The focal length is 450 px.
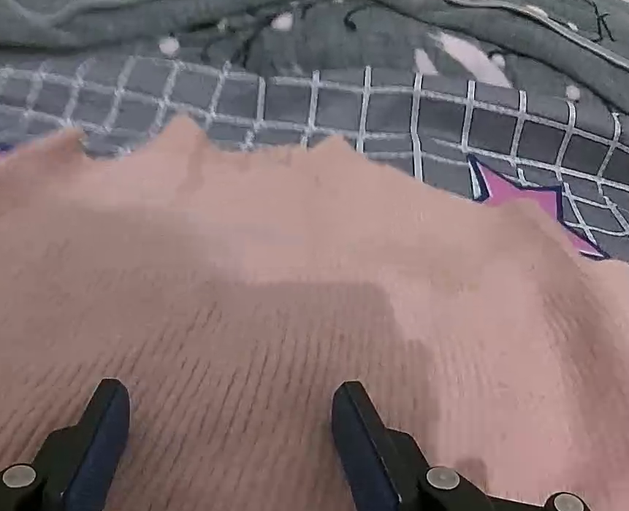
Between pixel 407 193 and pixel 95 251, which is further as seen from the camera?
pixel 407 193

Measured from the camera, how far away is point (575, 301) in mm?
172

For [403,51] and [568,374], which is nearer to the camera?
[568,374]

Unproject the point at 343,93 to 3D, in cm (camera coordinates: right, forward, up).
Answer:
(2.7, 35.0, 13.0)

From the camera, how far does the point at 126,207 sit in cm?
21.1

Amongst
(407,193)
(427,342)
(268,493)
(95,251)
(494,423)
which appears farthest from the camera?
(407,193)

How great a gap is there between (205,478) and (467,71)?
0.357 meters

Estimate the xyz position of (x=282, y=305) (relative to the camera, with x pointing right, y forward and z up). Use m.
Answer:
(-0.012, 0.164, -0.018)

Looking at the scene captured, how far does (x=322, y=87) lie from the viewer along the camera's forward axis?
1.154 ft

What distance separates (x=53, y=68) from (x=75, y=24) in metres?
0.064

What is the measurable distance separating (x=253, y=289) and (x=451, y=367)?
0.079 meters

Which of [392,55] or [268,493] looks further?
[392,55]

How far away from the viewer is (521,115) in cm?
31.7

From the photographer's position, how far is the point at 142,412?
114 mm

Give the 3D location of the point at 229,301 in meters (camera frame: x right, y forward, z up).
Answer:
(-0.031, 0.162, -0.017)

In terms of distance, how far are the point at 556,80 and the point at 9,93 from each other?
499 millimetres

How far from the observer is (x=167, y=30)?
0.376 metres

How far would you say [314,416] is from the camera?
123 millimetres

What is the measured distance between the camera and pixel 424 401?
133mm

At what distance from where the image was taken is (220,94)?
14.19 inches

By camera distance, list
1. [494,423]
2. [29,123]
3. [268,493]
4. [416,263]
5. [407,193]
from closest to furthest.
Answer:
1. [268,493]
2. [494,423]
3. [416,263]
4. [407,193]
5. [29,123]

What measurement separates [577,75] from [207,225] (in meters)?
0.350

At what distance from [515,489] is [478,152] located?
276mm
